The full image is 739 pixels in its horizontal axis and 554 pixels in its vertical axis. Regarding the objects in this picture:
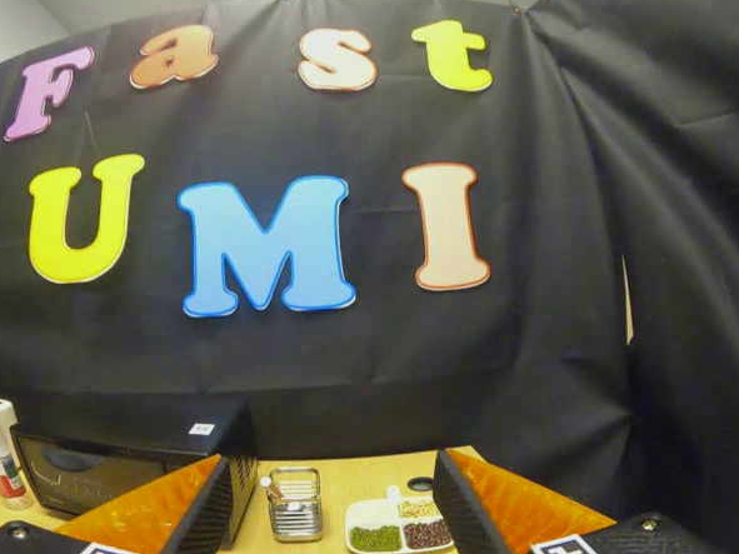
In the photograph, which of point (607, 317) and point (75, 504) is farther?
point (607, 317)

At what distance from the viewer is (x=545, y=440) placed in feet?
2.295

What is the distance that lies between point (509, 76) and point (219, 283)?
33.87 inches

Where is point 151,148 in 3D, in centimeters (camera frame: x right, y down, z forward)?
(-45.3, -32.0, 72.2)

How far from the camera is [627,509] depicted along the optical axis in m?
0.624

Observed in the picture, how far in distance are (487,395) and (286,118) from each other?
74.3 cm

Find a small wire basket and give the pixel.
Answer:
[295, 504]

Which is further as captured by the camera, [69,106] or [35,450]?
[69,106]

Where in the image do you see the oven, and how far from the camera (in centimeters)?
(109,472), 35.2 centimeters

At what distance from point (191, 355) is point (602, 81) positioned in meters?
1.107

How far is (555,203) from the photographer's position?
76.4 centimetres

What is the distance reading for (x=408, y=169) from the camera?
0.763 meters

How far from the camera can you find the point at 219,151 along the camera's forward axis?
73.2cm

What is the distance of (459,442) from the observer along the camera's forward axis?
701 mm

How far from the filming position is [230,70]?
76.5 centimetres

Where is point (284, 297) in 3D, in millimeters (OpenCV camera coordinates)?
(-152, 40, 705)

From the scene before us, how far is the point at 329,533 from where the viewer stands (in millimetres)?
430

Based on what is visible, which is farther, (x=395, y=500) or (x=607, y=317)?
(x=607, y=317)

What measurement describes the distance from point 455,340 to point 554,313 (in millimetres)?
217
